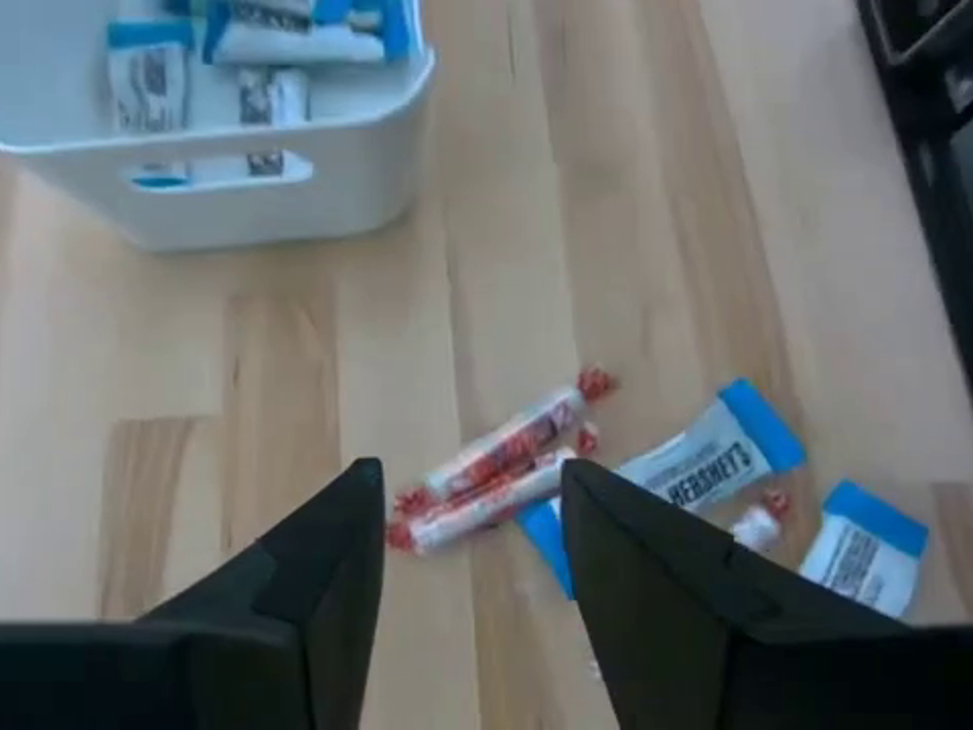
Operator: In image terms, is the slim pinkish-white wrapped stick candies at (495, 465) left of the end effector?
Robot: no
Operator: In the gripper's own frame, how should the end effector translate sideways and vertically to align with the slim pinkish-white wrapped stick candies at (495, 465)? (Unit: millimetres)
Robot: 17 mm right, 52 mm down
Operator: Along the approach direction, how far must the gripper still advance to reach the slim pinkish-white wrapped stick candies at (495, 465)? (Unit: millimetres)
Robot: 104 mm
